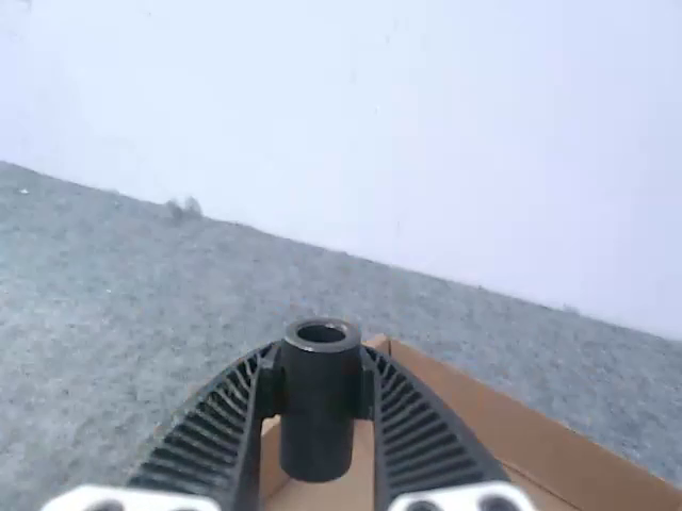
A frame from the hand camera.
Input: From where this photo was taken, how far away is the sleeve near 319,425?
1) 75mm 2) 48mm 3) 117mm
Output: 3)
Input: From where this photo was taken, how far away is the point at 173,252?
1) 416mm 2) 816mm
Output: 1)
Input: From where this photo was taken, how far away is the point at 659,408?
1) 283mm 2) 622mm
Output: 1)
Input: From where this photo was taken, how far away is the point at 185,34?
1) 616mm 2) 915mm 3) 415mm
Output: 3)
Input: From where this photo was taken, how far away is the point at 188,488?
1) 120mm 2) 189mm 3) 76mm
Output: 3)
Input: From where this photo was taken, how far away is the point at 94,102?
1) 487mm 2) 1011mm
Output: 1)
